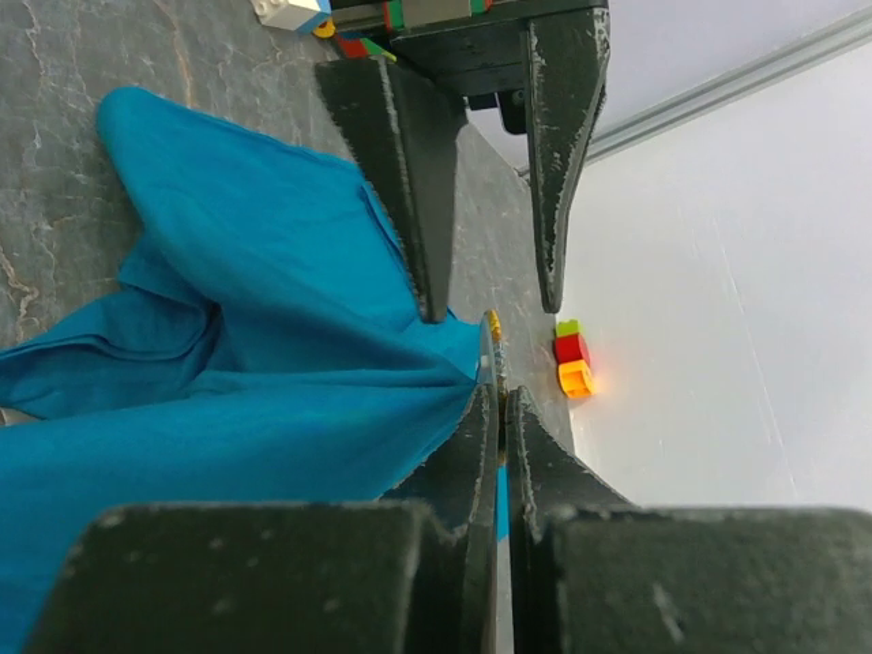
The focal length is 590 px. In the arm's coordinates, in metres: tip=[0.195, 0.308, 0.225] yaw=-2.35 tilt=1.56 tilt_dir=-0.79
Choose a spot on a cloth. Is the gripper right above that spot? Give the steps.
Cloth: at (277, 305)
Where the gripper would land: (38, 533)
Offset right in the image ≈ 0.030 m
Offset up in the image ≈ 0.114 m
Image right, in the arm's axes = (cos(yaw), sin(yaw)) = (cos(-2.35), sin(-2.35)) = (-0.703, -0.711)
Image up, in the arm's axes = (-sin(yaw), cos(yaw)) = (0.711, -0.703)
Move = offset right * image right + offset up * image up = 0.030 * (-0.703, -0.711) + 0.114 * (0.711, -0.703) = (0.060, -0.101) m
Goal = tip + move = (0.195, 0.308) + (0.060, -0.101) = (0.255, 0.207) m
Distance to move = sqrt(0.060^2 + (-0.101)^2) = 0.117 m
Lined up (within 0.02 m)? 0.117 >= 0.02, so no
